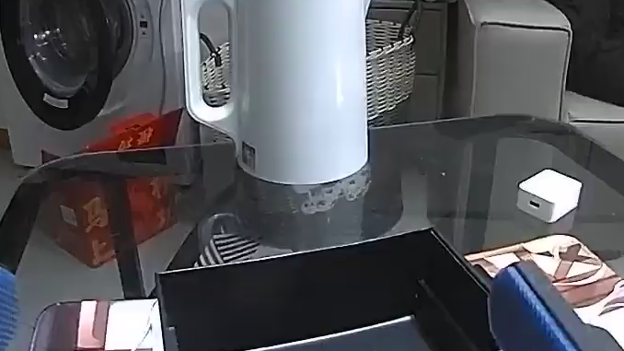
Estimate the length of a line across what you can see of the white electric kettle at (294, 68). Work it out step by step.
True span: about 18.5 cm
Edge pixels: (184, 68), (365, 68)
Apparent span = 365 - 184 = 181 px
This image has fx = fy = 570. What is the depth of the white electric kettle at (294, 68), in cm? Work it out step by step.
Depth = focal length * true span / apparent span = 570 * 18.5 / 181 = 58.3 cm
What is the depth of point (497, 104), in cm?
96.2
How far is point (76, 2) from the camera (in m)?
1.385
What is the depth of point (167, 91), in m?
1.394
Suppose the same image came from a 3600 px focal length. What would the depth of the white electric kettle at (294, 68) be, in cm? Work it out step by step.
Depth = focal length * true span / apparent span = 3600 * 18.5 / 181 = 368.0 cm
